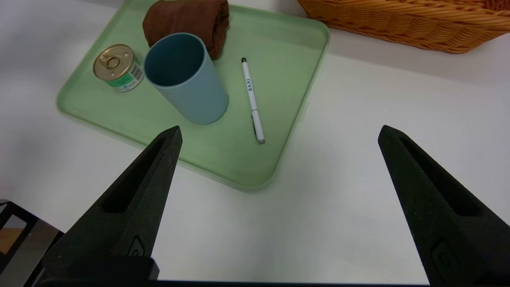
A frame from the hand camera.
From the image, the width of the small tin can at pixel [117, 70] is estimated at 6 cm.
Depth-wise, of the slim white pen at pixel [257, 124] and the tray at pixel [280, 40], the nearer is the slim white pen.
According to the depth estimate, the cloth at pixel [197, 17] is 35 cm from the camera.
